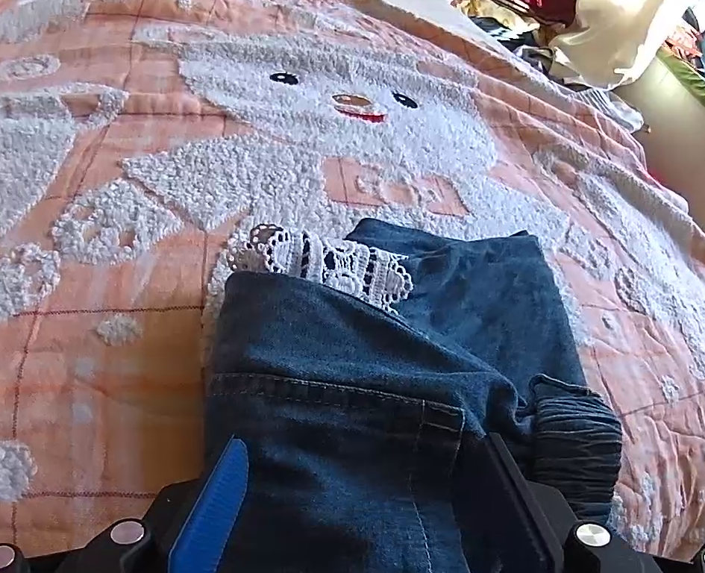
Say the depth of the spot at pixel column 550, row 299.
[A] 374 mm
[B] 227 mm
B

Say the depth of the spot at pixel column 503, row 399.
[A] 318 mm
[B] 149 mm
B

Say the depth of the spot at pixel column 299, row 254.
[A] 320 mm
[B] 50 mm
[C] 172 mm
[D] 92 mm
C

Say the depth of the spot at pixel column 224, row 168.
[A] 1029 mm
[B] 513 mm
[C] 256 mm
C

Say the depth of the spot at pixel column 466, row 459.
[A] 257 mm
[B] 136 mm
B

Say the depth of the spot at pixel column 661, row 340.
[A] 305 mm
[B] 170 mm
A

